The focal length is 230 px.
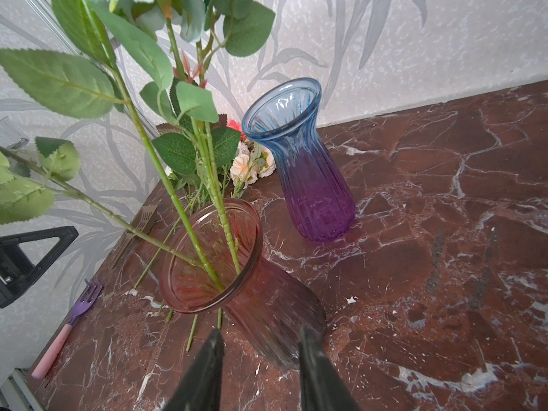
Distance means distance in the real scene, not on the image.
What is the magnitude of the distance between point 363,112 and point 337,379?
0.58 metres

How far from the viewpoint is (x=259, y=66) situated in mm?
577

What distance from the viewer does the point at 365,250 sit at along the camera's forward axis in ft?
1.20

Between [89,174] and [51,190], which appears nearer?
[51,190]

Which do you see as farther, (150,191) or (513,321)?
(150,191)

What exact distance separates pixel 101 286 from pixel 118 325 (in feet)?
0.55

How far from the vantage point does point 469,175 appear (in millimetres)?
372

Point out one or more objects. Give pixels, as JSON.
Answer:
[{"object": "red vase", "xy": [275, 299]}]

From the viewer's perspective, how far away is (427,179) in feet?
1.30

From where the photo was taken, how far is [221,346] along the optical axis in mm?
92

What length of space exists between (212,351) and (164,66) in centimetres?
15.4

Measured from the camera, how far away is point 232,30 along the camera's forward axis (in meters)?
0.17

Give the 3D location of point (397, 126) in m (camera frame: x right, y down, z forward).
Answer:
(0.251, -0.152, 0.496)

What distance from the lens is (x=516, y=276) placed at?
28.1 centimetres

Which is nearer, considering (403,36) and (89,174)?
(403,36)

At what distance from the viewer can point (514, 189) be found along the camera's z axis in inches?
13.25

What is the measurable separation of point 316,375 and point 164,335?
449mm

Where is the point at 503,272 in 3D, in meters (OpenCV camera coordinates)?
(0.263, 0.072, 0.287)
